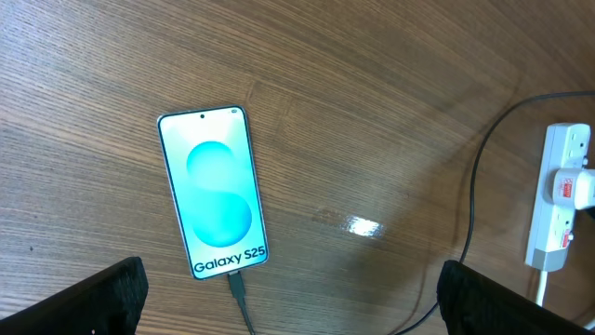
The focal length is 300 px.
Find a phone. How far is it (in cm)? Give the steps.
Position in the image: (205, 135)
Endpoints: (199, 110), (233, 270)
Span in pixels = √((233 - 199)² + (270 - 110)²) = 164 px
Actual span ≈ 14.4 cm
Depth = focal length · actual span / span in pixels = 300 · 14.4 / 164 = 26.3 cm
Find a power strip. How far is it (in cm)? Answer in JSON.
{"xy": [569, 135], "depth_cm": 38.2}
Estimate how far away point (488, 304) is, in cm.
7.3
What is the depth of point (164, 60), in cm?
23.5
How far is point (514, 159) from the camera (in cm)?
39.1
